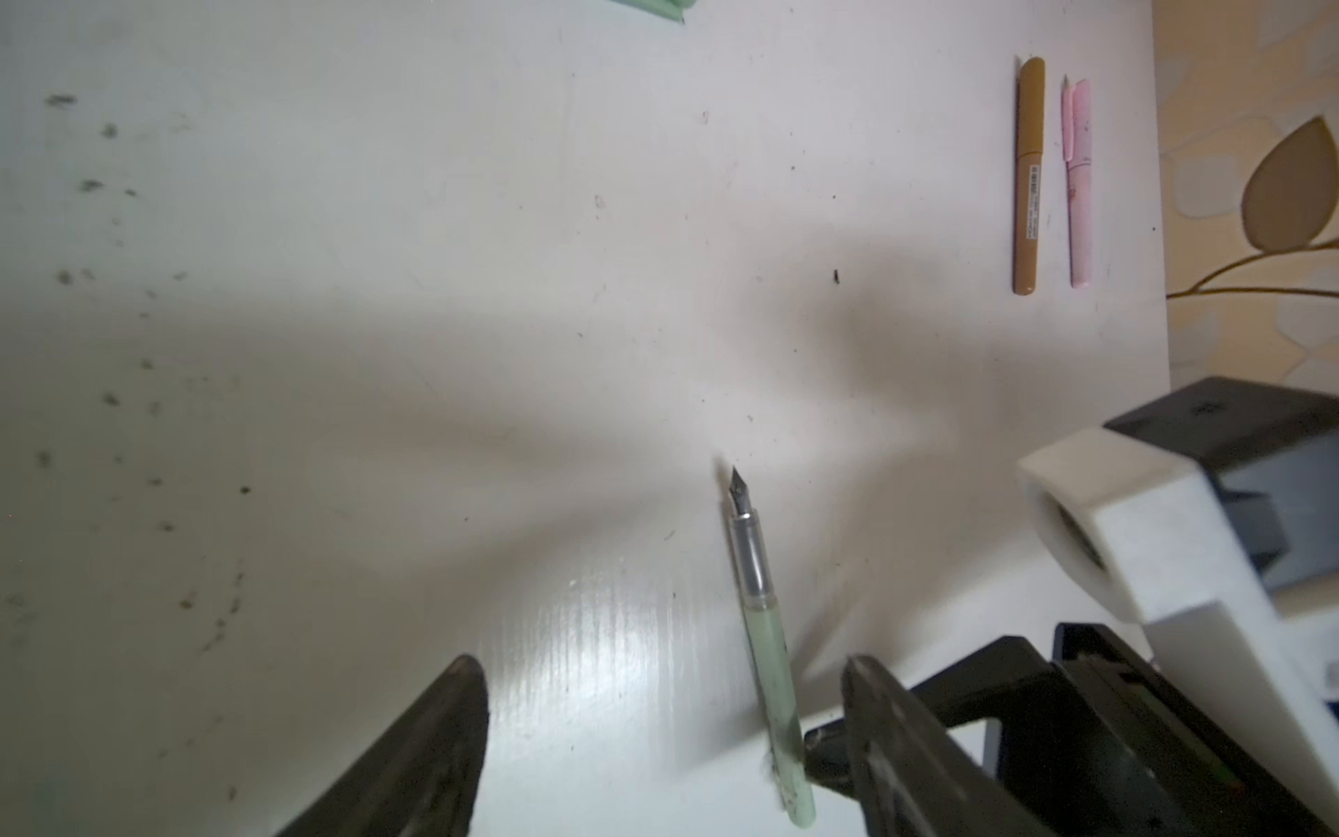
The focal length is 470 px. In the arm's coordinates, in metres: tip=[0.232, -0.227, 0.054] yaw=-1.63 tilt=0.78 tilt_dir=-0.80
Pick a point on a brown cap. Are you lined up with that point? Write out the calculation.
Brown cap: at (1033, 109)
Where the gripper would land, going straight down: (576, 624)
Gap right in the picture ≈ 0.283 m
Gap up in the picture ≈ 0.244 m
Picture right, in the arm's axes = (cos(yaw), sin(yaw)) = (cos(-1.63), sin(-1.63)) = (-0.059, -0.998)
Picture up, in the arm's axes = (-sin(yaw), cos(yaw)) = (0.998, -0.059)
Move = gap right * picture right + gap up * picture up = 0.283 * (-0.059, -0.998) + 0.244 * (0.998, -0.059) = (0.227, -0.297) m
Target = tip + move = (0.232, -0.227) + (0.227, -0.297) = (0.459, -0.524) m
Distance to move = sqrt(0.227^2 + (-0.297)^2) = 0.374 m
Lined up (within 0.02 m)? 0.374 >= 0.02, so no
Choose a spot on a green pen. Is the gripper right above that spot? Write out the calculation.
Green pen: at (761, 623)
Where the gripper would land, going straight down: (576, 624)
Gap right in the picture ≈ 0.067 m
Gap up in the picture ≈ -0.010 m
Picture right, in the arm's axes = (cos(yaw), sin(yaw)) = (cos(-1.63), sin(-1.63)) = (-0.059, -0.998)
Picture up, in the arm's axes = (-sin(yaw), cos(yaw)) = (0.998, -0.059)
Move = gap right * picture right + gap up * picture up = 0.067 * (-0.059, -0.998) + (-0.010) * (0.998, -0.059) = (-0.014, -0.066) m
Target = tip + move = (0.232, -0.227) + (-0.014, -0.066) = (0.218, -0.293) m
Distance to move = sqrt((-0.014)^2 + (-0.066)^2) = 0.067 m
Lined up (within 0.02 m)? 0.067 >= 0.02, so no
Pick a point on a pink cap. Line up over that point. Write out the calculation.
Pink cap: at (1078, 119)
Where the gripper would land, going straight down: (576, 624)
Gap right in the picture ≈ 0.361 m
Gap up in the picture ≈ 0.267 m
Picture right, in the arm's axes = (cos(yaw), sin(yaw)) = (cos(-1.63), sin(-1.63)) = (-0.059, -0.998)
Picture up, in the arm's axes = (-sin(yaw), cos(yaw)) = (0.998, -0.059)
Move = gap right * picture right + gap up * picture up = 0.361 * (-0.059, -0.998) + 0.267 * (0.998, -0.059) = (0.245, -0.376) m
Target = tip + move = (0.232, -0.227) + (0.245, -0.376) = (0.477, -0.603) m
Distance to move = sqrt(0.245^2 + (-0.376)^2) = 0.449 m
Lined up to begin with (within 0.02 m)? 0.449 >= 0.02, so no
